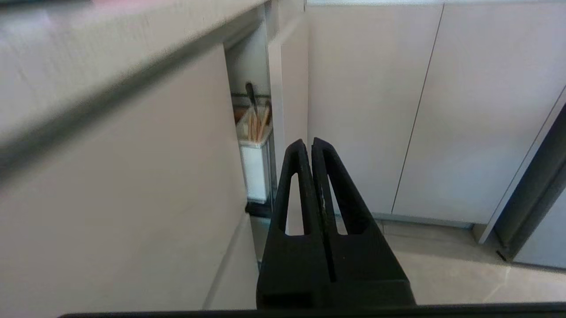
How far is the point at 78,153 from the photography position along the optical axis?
20.5 cm

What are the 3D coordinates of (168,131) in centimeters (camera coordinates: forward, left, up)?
(31.3, 12.2, 3.4)

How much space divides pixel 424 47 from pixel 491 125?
29.2 centimetres

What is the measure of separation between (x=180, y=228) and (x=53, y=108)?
0.226 m

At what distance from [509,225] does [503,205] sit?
0.079 m

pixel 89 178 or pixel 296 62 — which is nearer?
pixel 89 178

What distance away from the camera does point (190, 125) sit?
359 mm

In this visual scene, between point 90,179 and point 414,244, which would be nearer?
point 90,179

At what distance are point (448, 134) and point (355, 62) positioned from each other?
336 mm

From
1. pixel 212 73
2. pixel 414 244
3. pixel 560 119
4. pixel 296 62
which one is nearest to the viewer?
pixel 212 73

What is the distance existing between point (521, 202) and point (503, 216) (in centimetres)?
9.3

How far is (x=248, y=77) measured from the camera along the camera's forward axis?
76.7 cm

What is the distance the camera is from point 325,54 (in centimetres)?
75.4

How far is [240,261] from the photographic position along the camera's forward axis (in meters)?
0.618

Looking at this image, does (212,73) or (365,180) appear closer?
(212,73)

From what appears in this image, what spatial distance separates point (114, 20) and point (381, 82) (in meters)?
0.698

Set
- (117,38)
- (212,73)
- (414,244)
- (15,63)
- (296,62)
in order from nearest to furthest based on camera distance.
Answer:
(15,63), (117,38), (212,73), (296,62), (414,244)

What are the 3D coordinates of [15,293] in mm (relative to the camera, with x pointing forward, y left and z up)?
(176, 161, -80)

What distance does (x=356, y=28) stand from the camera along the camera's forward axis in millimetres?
703

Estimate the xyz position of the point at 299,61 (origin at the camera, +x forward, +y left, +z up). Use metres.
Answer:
(0.593, -0.038, 0.207)

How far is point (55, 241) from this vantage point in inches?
7.77

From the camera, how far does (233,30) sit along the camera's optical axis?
1.605ft

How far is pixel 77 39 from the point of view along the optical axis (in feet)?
0.545
